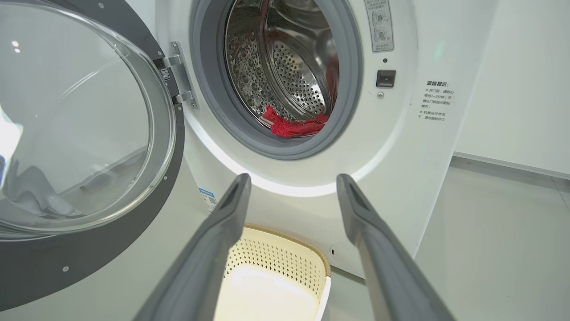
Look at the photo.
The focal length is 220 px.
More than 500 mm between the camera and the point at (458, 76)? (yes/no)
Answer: no
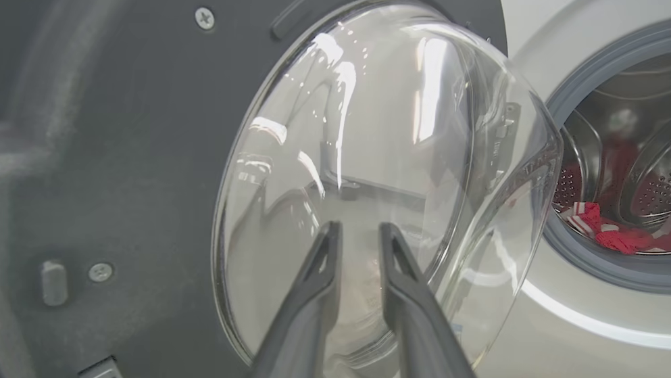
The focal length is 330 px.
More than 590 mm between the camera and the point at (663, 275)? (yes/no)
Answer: no
